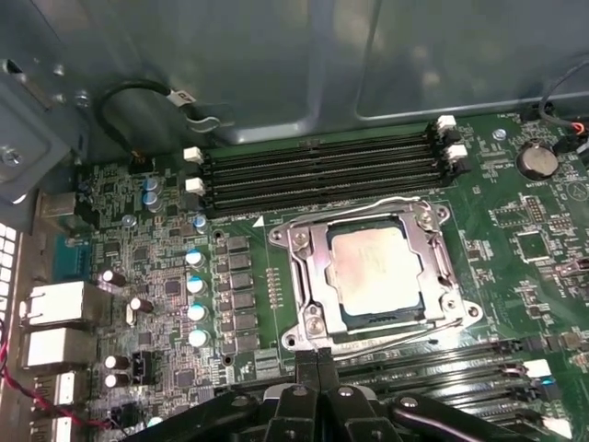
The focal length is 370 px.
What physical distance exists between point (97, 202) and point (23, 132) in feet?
0.23

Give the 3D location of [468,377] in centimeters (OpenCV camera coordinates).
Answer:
(8.4, 7.3, 17.3)

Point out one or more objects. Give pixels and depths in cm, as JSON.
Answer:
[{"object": "levers", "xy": [423, 331], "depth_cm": 18.1}, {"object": "cover", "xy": [446, 277], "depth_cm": 18.8}, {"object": "cpu", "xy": [376, 267], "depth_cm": 18.7}]

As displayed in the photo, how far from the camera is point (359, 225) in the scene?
0.20 meters

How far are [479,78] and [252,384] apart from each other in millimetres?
204

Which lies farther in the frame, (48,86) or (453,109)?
(453,109)

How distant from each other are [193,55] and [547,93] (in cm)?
19.9

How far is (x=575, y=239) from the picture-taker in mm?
201

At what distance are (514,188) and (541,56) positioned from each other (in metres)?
0.07

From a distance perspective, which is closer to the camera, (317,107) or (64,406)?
(64,406)

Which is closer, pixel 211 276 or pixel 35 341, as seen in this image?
pixel 35 341

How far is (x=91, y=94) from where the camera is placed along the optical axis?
17.2 centimetres

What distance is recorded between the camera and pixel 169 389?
17.4 centimetres

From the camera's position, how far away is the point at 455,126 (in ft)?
0.69

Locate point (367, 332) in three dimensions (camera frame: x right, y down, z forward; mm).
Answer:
(37, 54, 182)

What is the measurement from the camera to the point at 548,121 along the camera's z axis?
0.758ft

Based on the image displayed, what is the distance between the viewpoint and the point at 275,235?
20.3 cm

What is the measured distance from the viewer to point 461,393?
0.17 metres
